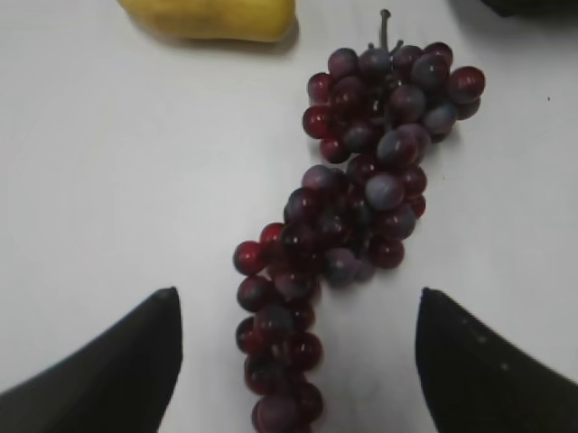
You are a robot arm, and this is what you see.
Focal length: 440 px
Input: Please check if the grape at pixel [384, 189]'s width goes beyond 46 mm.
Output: no
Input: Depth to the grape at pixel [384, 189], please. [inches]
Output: The depth is 9.3 in.
